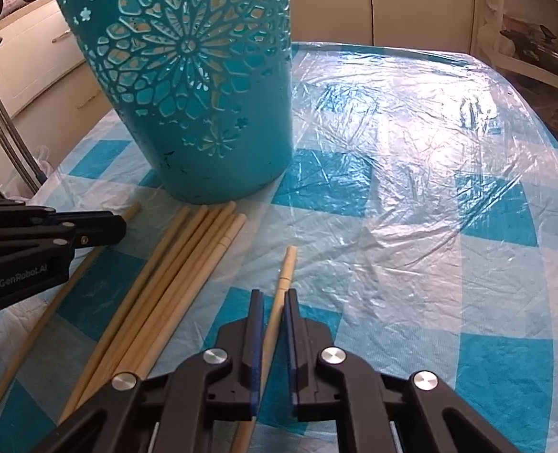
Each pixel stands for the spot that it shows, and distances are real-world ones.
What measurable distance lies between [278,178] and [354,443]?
0.519 feet

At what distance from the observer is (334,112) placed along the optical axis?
22.8cm

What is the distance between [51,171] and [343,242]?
834mm

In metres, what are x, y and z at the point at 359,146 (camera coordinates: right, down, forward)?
(0.057, -0.056, 0.195)

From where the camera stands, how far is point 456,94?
22.6cm

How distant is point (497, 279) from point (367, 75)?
237 millimetres

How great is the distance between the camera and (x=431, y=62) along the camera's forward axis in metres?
0.270

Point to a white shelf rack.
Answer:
(533, 37)

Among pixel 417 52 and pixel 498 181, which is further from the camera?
pixel 417 52

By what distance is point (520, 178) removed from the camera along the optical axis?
0.151 meters

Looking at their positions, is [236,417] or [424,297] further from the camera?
[424,297]

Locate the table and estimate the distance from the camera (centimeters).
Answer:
(443, 205), 15.2 centimeters

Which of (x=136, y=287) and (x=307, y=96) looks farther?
(x=307, y=96)

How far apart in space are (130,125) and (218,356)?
4.97 inches

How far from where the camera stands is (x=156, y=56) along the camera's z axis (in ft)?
0.326

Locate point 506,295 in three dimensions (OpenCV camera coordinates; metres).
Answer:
(0.111, 0.033, 0.109)

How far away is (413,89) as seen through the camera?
0.239 m

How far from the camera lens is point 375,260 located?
13.7 cm

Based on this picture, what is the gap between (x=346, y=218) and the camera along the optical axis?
6.18 inches
